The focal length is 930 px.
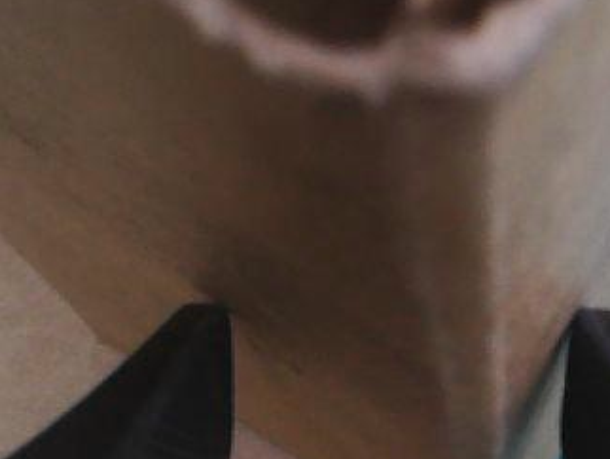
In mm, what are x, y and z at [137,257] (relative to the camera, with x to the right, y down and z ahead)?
(-23, 4, 134)

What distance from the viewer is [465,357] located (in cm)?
8.9

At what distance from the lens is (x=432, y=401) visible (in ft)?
0.341

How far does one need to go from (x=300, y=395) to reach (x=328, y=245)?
71mm

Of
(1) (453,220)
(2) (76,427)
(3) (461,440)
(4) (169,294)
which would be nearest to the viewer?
(1) (453,220)

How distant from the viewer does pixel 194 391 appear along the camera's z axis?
4.10 inches

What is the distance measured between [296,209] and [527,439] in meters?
0.074

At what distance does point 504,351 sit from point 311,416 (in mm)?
73

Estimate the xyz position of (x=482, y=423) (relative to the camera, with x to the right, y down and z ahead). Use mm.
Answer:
(20, 22, 108)

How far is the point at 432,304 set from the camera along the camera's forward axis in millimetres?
79

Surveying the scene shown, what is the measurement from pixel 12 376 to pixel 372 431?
0.131 meters

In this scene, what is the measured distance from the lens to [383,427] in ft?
0.432

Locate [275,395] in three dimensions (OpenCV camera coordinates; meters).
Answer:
(-0.005, 0.028, 0.163)

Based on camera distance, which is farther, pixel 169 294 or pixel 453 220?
pixel 169 294

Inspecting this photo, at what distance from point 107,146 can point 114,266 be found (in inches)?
2.14

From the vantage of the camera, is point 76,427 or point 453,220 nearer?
point 453,220

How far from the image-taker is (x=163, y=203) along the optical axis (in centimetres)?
10.3

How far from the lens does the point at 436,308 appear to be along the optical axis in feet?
0.262

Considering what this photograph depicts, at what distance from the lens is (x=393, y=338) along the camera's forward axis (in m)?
0.093

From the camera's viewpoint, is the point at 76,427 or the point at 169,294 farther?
the point at 169,294

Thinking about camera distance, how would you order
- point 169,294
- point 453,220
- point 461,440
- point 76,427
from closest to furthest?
1. point 453,220
2. point 76,427
3. point 461,440
4. point 169,294

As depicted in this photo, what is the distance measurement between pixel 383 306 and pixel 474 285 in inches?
0.51

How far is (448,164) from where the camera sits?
6.0 centimetres
